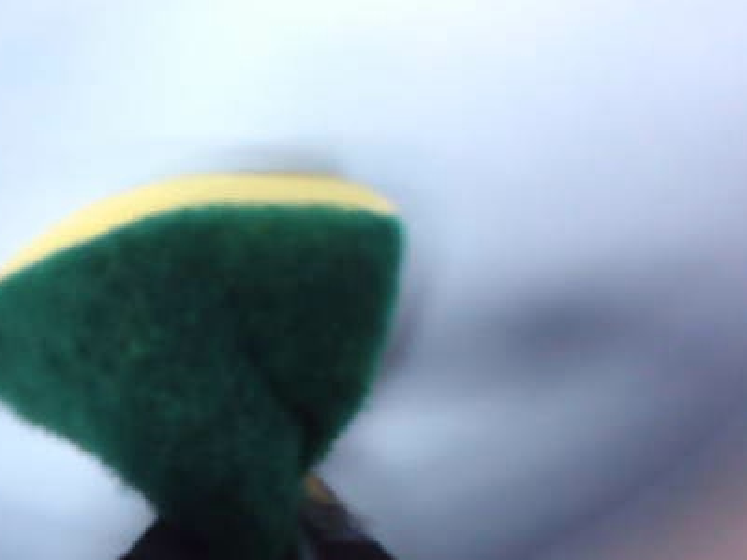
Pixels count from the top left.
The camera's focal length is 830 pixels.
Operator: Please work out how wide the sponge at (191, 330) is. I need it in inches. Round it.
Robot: 2 in.
